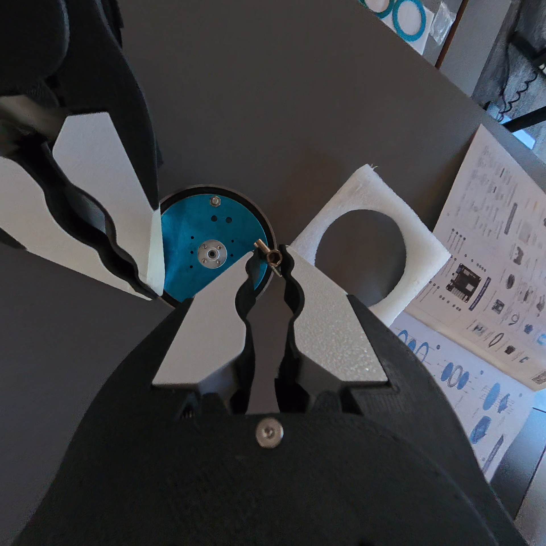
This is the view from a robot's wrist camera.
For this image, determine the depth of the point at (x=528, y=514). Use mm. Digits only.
342
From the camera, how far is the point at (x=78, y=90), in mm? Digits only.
79
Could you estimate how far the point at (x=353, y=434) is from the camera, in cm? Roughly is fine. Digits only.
5
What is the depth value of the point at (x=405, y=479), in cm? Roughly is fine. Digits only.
4
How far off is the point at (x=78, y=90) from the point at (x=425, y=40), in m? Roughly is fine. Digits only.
1.06
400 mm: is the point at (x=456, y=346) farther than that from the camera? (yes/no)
no
